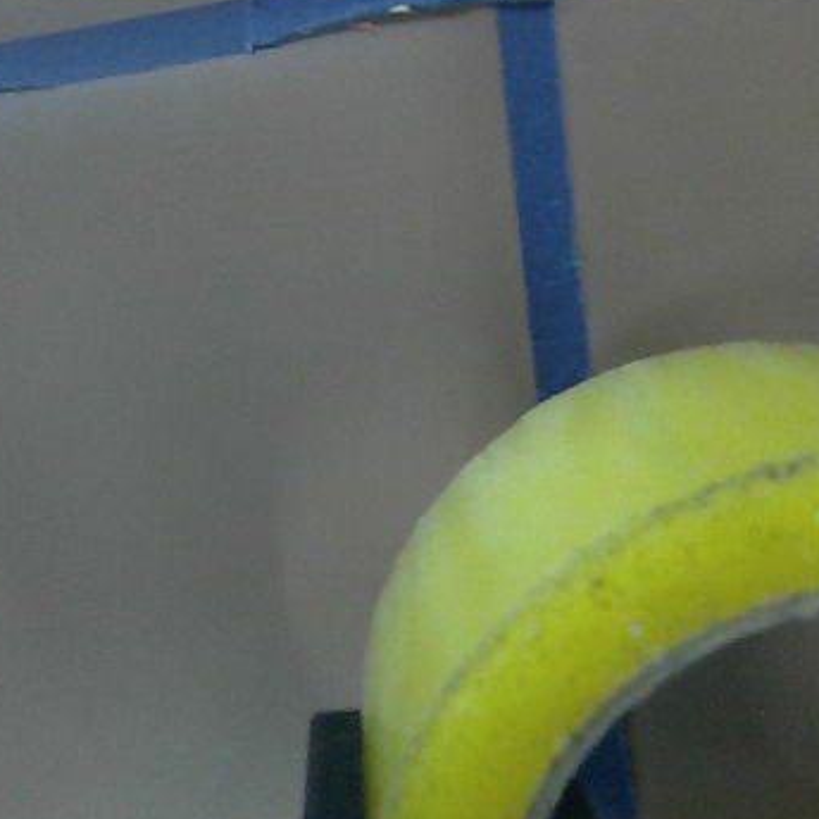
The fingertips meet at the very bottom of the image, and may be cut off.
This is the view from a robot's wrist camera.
The TCP must translate sideways to align with the tape near x=708, y=496, by 1 inch to the right.
The z-distance from the camera to the tape near x=708, y=496 is 4 inches.
